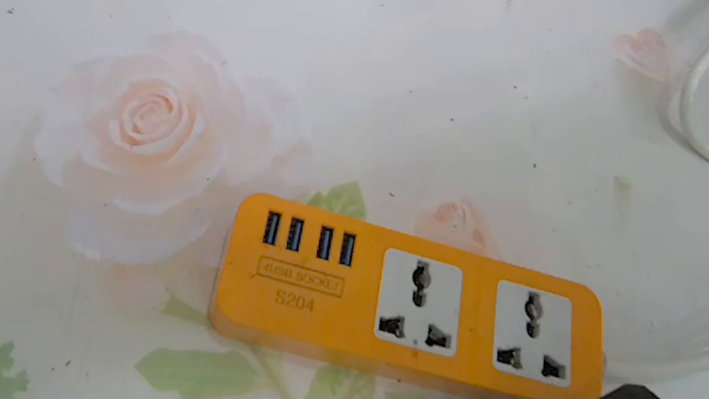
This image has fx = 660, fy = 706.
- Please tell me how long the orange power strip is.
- Roughly 159 millimeters.
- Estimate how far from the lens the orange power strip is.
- Roughly 257 millimeters.
